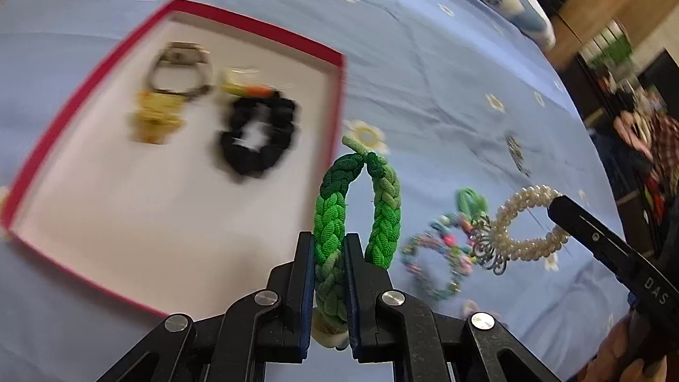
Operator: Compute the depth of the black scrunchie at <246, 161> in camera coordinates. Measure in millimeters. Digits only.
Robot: 207
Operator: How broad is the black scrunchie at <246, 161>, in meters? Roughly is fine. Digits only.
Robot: 0.05
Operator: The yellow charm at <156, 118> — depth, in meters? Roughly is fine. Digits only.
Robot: 0.19
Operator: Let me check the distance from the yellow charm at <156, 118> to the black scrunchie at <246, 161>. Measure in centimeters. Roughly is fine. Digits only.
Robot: 8
